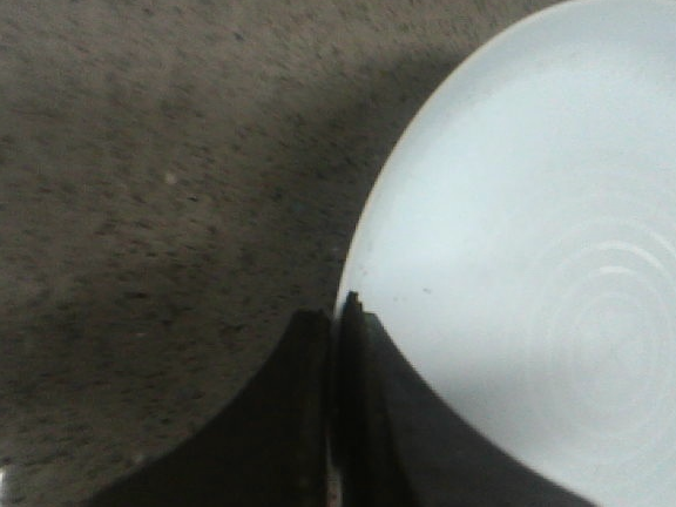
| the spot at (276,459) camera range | 68 mm |
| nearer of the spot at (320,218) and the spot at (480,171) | the spot at (480,171) |
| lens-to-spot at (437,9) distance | 240 mm |
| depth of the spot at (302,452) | 70 mm |
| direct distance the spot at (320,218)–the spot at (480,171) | 62 mm |
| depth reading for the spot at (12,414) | 167 mm |
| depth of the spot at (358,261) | 159 mm |
